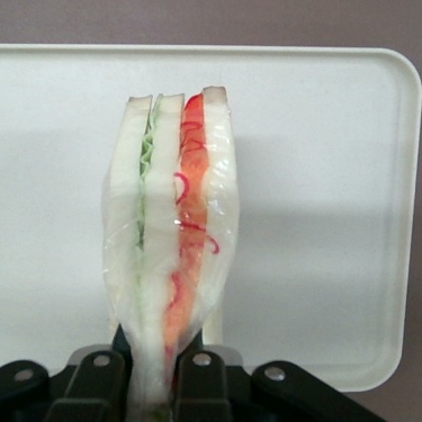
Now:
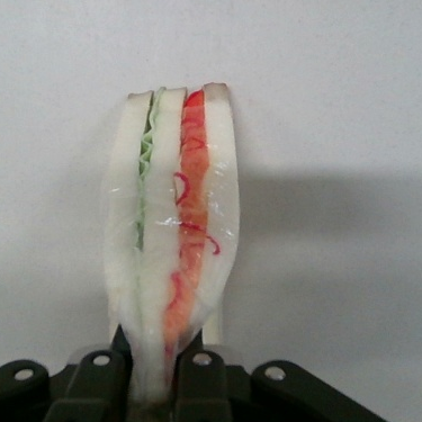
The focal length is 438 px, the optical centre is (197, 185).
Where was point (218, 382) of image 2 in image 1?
on the gripper
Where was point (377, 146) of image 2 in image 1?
[312, 168]
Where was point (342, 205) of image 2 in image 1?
[290, 205]
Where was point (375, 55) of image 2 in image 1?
[310, 111]
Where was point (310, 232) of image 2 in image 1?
[269, 223]
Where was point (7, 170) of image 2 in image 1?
[71, 179]
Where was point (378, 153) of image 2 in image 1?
[312, 172]
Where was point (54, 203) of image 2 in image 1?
[101, 201]
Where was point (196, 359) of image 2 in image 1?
on the gripper
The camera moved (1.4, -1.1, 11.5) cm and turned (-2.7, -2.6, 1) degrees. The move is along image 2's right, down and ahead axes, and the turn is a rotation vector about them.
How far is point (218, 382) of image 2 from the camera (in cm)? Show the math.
Same point in image 1: it moves with the camera, so can't triangulate
Depth by eye ≈ 10.7 cm
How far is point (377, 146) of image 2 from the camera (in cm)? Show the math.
Same point in image 1: (312, 168)
Lens distortion: small
Without the rotation = (312, 168) rotated by (2.7, 2.6, -1) degrees = (333, 145)
Shift in x = 333 - 377 = -44 px
Pixels from centre = 333 - 197 = 136 px
Depth = (focal length · move right - pixels from centre · move ahead) / shift = (438 · 1.4 - 136 · 11.5) / (-44) = (613.2 - 1564) / (-44) = -950.8 / (-44) = 21.6 cm
